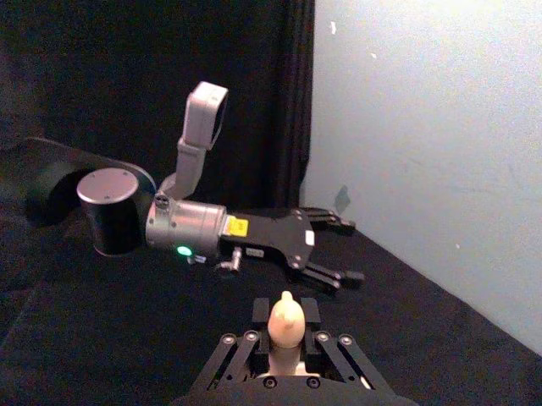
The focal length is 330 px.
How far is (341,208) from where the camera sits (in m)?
0.827

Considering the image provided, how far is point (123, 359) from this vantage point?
0.354 metres

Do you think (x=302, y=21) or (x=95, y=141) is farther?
(x=302, y=21)

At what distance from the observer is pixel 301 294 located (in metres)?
0.494

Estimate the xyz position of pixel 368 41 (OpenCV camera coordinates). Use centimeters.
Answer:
(20.8, -33.7, 69.0)

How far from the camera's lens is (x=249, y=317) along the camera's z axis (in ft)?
1.456

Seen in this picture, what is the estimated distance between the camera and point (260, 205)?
3.387 ft

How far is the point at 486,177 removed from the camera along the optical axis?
460mm

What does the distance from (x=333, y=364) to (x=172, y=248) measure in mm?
261

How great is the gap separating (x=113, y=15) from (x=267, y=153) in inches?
20.08

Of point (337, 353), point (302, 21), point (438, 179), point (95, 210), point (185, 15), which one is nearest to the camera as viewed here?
point (337, 353)

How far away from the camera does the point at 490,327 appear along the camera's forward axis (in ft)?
1.430

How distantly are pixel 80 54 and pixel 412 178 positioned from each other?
2.522ft

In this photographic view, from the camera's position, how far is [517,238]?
424 millimetres

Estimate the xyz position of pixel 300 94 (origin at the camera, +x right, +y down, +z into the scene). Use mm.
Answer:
(87, -305, 930)

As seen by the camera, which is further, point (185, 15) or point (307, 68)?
point (307, 68)

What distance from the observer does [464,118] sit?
0.489m

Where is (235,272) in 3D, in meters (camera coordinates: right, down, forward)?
(-0.032, 0.068, 0.326)

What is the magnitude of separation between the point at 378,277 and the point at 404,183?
0.186 m

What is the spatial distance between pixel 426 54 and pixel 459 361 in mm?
464

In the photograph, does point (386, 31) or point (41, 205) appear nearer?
point (41, 205)

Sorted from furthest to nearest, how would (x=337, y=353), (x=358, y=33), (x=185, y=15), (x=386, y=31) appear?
(x=185, y=15) > (x=358, y=33) > (x=386, y=31) > (x=337, y=353)

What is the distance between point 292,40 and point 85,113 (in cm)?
56.3
